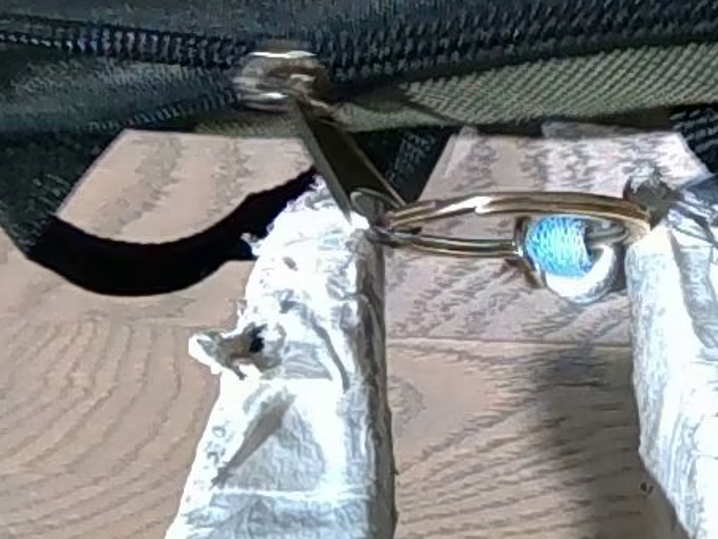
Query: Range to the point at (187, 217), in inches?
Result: 14.1 inches
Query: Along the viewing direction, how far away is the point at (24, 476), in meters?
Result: 0.422 meters
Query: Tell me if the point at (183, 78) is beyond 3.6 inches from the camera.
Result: yes
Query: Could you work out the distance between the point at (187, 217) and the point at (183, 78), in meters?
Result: 0.216 meters
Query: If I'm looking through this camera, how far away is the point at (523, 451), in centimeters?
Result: 30.8 centimeters
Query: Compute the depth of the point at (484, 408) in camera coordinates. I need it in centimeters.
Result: 31.2 centimeters
